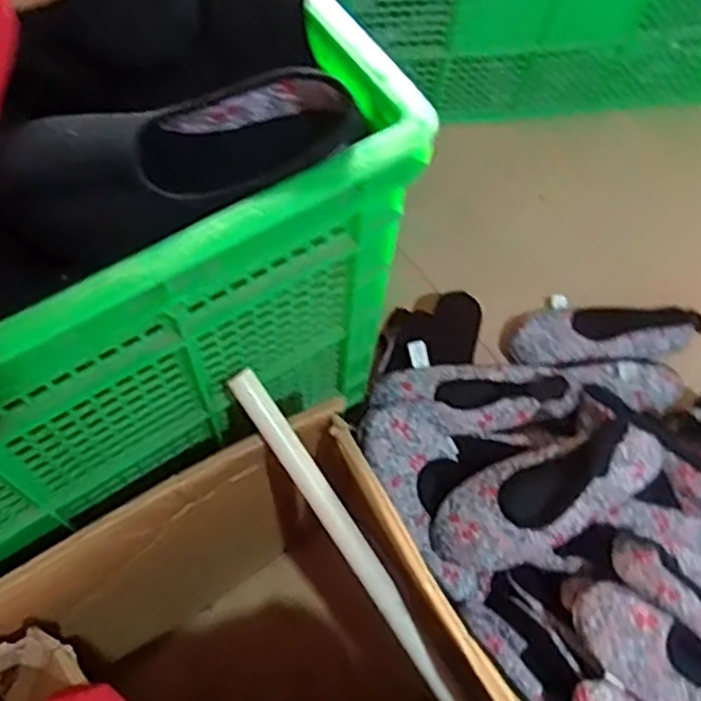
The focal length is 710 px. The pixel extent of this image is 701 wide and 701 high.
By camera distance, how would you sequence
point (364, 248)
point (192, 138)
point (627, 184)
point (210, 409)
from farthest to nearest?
1. point (627, 184)
2. point (210, 409)
3. point (364, 248)
4. point (192, 138)

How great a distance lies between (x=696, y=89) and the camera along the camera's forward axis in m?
1.254

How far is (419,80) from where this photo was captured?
3.695ft

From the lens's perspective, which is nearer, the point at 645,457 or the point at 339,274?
the point at 339,274

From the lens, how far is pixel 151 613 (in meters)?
0.799

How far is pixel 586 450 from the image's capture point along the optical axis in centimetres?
75.7

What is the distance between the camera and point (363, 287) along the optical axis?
2.061 feet

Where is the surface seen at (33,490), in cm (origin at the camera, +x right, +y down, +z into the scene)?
(-25.5, 11.2, 55.8)

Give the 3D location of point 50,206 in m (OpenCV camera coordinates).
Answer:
(-0.181, -0.087, 0.428)

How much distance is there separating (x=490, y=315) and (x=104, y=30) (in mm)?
973

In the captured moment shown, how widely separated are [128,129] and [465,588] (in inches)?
23.95

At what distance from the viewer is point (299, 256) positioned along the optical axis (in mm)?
533

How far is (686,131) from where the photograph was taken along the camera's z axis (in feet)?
4.101

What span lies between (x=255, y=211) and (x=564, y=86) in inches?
35.87

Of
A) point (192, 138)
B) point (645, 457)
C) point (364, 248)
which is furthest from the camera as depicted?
point (645, 457)

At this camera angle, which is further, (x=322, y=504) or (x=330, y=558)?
(x=330, y=558)

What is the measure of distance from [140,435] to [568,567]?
1.613 feet

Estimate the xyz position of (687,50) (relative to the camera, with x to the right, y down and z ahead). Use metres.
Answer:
(0.535, -0.475, 1.174)

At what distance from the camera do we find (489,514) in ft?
2.508

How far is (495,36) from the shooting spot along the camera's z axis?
1076mm

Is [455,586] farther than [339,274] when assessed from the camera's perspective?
Yes

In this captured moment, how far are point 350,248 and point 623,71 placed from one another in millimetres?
852

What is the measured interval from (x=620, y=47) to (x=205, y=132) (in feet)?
2.882
